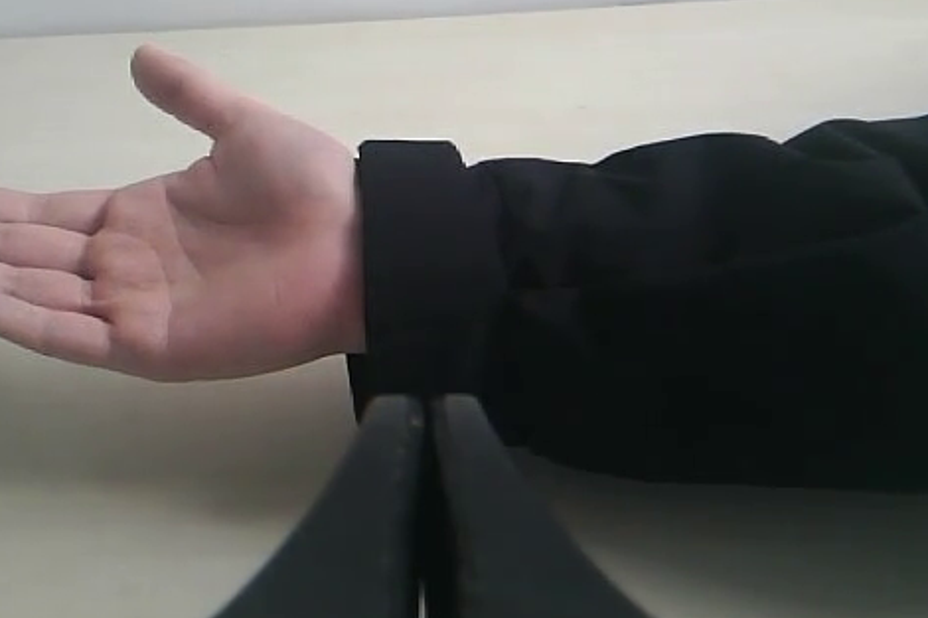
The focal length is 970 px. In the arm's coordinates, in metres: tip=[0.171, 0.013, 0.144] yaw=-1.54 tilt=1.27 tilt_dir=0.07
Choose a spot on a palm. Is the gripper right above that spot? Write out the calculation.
Palm: pixel (131, 257)
Spot straight below the gripper: below the picture
Error right in the picture ≈ -0.099 m
Error up in the picture ≈ 0.155 m
Picture right, in the arm's axes = (cos(yaw), sin(yaw)) = (cos(-1.54), sin(-1.54)) = (0.031, -1.000)
Picture up, in the arm's axes = (-sin(yaw), cos(yaw)) = (1.000, 0.031)
Move = error right * picture right + error up * picture up = -0.099 * (0.031, -1.000) + 0.155 * (1.000, 0.031) = (0.152, 0.104) m
Goal = tip + move = (0.171, 0.013) + (0.152, 0.104) = (0.323, 0.117) m
Distance to move = sqrt(0.152^2 + 0.104^2) = 0.184 m
Lined up (within 0.02 m)? 0.184 >= 0.02, so no
